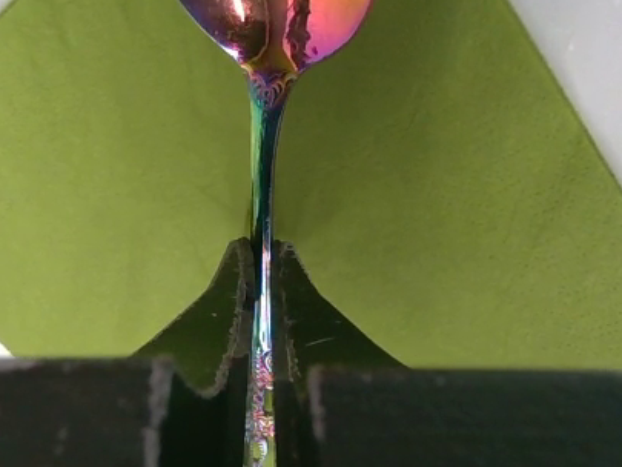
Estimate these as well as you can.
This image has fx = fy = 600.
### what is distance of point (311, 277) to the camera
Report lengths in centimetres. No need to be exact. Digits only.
17

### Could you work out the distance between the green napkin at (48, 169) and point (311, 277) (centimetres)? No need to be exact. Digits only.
8

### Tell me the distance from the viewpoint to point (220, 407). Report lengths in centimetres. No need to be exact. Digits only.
4

